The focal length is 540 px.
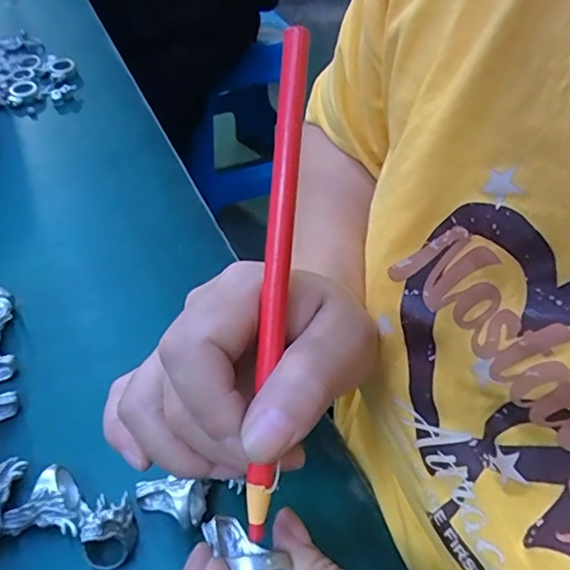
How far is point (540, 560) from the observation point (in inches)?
6.55

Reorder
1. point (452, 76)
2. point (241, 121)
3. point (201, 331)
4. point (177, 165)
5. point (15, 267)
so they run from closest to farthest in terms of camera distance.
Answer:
point (201, 331) → point (452, 76) → point (15, 267) → point (177, 165) → point (241, 121)

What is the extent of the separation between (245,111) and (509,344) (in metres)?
1.487

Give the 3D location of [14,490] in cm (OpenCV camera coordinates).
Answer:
(-14.4, 10.9, 28.2)

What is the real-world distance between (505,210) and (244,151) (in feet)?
4.865

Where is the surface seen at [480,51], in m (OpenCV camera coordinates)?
(0.063, -0.075, 0.174)

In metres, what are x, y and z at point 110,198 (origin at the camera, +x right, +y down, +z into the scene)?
(-0.146, -0.072, 0.445)

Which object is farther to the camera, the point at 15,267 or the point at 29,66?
the point at 29,66

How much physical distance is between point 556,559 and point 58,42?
2.037 feet

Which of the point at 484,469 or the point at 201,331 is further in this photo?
the point at 484,469

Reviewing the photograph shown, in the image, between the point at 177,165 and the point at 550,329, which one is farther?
the point at 177,165

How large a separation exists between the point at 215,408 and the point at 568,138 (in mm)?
131

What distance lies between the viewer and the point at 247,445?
0.529 feet

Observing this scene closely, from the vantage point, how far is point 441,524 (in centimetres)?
20.5

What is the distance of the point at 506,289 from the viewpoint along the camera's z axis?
181 millimetres

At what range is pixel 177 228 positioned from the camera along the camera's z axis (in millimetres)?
423

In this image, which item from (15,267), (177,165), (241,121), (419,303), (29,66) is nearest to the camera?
(419,303)

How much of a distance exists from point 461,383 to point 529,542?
5.4cm

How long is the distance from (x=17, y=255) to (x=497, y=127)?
0.357m

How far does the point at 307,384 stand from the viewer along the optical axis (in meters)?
0.166

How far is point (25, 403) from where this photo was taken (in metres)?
0.318

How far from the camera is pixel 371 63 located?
24.1cm

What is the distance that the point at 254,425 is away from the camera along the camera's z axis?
0.162 meters
